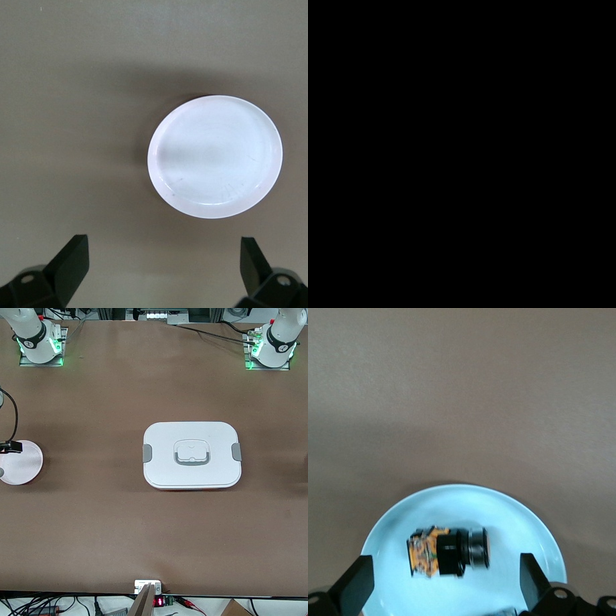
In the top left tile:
What lateral offset do the fingertips have to make up to be aligned with the pink plate at (215, 157) in centimeters? Digits only. Use signs: + is right. +5.8
Should the arm shift up or down, in the image from its camera, to be aimed at the pink plate at (215, 157)? up
find the forward offset of the pink plate at (215, 157) from the fingertips along the gripper's pointing direction
In centimeters, please. Digits only. 20.9
